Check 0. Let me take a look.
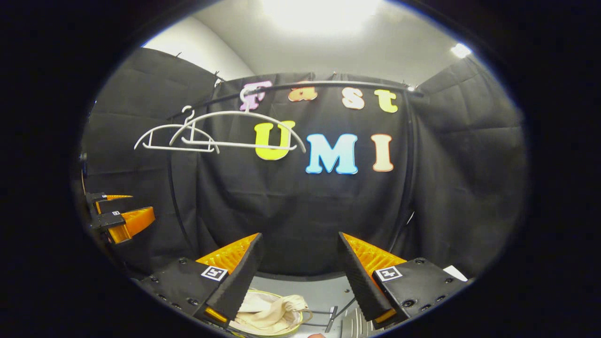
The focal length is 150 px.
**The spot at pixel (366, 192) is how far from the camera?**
88.5cm.

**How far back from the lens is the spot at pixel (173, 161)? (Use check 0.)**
73.5cm.

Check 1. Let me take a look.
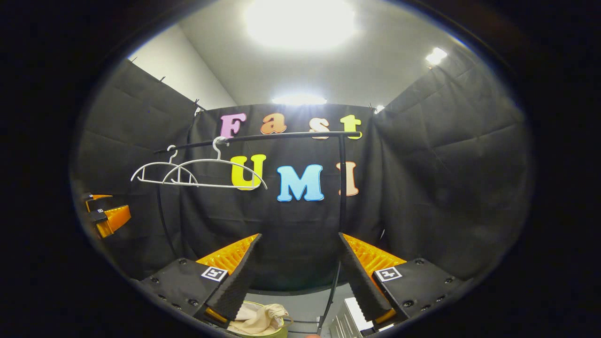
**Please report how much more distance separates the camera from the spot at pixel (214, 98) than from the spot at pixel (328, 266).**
114.5cm.

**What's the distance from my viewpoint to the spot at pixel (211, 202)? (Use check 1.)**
95.5cm.

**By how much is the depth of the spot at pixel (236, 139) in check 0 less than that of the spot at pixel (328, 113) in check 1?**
22.0cm.

